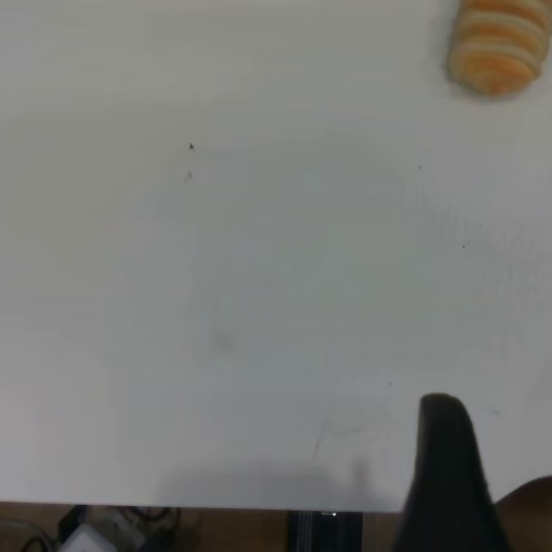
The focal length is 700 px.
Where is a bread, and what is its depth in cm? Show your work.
Position in the image: (501, 37)
Edges: (453, 33), (547, 52)
Size in the image = sqrt((547 - 453)**2 + (52 - 33)**2) = 96 px
Actual size ~ 6.3 cm
Depth = focal length * actual size / size in the image = 700 * 6.3 / 96 = 45.9 cm
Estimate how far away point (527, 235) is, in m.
0.468
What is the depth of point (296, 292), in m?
0.453
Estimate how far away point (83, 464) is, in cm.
42.3
